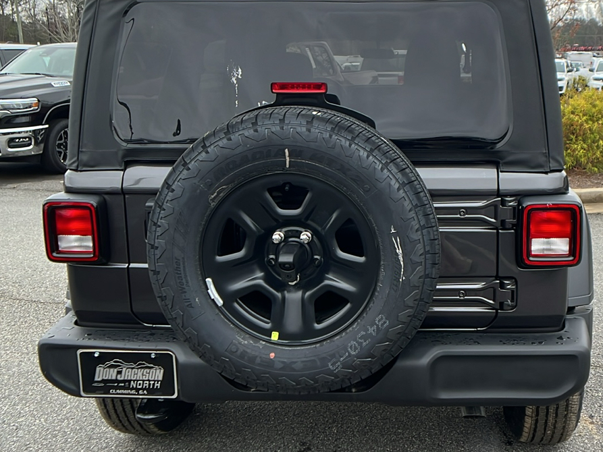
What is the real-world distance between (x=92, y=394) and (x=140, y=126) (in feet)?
3.11

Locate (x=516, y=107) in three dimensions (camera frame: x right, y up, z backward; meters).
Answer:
(0.75, 0.42, -2.52)

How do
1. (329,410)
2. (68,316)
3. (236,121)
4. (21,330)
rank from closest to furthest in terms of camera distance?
(236,121), (68,316), (329,410), (21,330)

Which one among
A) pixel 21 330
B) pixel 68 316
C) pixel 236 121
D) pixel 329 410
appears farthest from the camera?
pixel 21 330

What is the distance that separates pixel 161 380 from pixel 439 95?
1377mm

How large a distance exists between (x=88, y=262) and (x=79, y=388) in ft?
1.42

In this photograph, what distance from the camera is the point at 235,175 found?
2261 mm

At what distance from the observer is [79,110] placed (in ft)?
9.00

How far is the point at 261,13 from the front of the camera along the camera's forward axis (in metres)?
2.67

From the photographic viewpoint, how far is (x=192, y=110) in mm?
2718

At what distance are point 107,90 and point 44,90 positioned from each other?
876cm

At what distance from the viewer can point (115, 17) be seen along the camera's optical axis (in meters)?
2.75

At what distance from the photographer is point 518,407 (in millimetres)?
2949

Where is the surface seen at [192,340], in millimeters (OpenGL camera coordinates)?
(-333, -355, -2366)

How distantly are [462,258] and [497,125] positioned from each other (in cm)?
49

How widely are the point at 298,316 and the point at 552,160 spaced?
3.36 ft

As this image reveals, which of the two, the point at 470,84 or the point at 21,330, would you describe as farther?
the point at 21,330

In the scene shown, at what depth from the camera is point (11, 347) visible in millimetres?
4531

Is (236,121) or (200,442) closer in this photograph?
(236,121)

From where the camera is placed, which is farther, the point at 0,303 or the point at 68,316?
the point at 0,303

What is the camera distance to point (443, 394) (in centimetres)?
245

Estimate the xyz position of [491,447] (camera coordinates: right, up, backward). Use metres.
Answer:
(0.80, -0.93, -3.07)

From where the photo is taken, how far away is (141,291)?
8.83 ft
